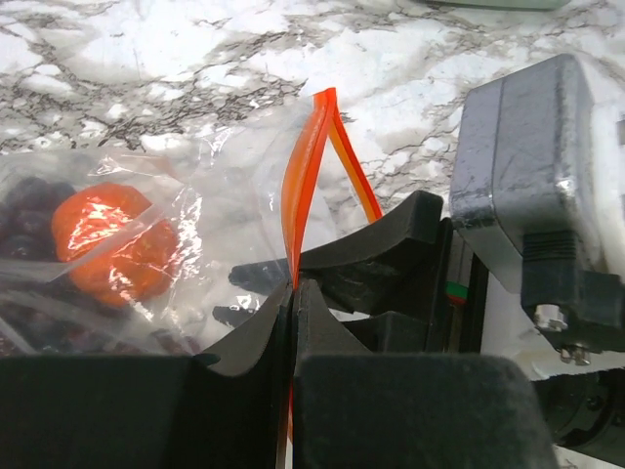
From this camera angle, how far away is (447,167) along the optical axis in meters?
0.366

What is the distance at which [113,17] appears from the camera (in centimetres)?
32.5

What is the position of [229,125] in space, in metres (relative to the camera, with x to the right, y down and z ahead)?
(-0.073, -0.097, 0.326)

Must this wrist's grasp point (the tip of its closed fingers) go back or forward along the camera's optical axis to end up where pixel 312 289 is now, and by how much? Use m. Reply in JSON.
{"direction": "back", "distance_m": 0.021}

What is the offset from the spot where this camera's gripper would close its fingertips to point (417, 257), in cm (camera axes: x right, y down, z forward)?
(4.3, -1.2, -1.4)

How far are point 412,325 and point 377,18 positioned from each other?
14.82 inches

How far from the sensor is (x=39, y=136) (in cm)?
28.8

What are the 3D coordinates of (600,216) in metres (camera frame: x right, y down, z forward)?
(0.051, -0.004, 0.068)

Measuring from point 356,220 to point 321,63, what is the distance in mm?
155

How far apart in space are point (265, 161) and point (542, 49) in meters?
0.357

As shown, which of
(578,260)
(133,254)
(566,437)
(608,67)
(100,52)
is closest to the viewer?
(578,260)

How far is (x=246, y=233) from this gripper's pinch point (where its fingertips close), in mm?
167

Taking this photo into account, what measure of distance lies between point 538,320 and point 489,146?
36mm

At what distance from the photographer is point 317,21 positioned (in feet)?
1.220

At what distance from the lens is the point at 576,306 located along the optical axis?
6.5 centimetres

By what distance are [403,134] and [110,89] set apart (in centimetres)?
25.8

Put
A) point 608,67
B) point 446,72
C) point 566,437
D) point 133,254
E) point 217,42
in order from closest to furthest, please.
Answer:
1. point 566,437
2. point 133,254
3. point 217,42
4. point 446,72
5. point 608,67

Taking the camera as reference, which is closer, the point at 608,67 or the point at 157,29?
the point at 157,29

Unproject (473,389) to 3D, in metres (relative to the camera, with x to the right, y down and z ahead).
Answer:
(0.013, 0.012, 0.031)

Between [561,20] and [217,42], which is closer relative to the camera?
[217,42]

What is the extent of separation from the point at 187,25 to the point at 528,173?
0.358 metres

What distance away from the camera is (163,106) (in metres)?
0.316

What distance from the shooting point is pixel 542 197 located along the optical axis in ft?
0.216

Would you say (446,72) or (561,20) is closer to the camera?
(446,72)

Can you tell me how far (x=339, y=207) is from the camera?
33.1 cm

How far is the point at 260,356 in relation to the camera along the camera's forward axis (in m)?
0.074

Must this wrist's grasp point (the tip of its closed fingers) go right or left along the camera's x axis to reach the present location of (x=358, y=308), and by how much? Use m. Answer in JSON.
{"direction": "right", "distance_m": 0.028}
